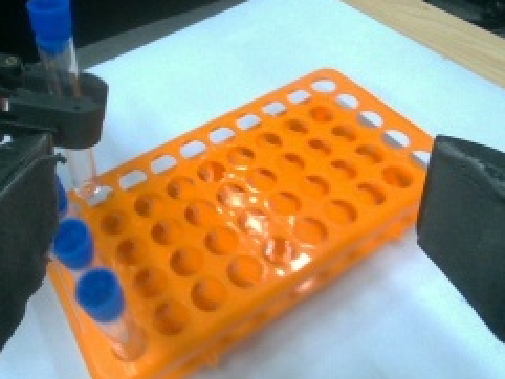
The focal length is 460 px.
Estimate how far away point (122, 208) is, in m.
0.274
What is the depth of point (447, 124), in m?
0.361
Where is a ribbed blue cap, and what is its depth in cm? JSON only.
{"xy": [74, 241], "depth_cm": 17.3}
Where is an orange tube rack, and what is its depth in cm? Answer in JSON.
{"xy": [252, 206], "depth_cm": 26.7}
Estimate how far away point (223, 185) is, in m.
0.279
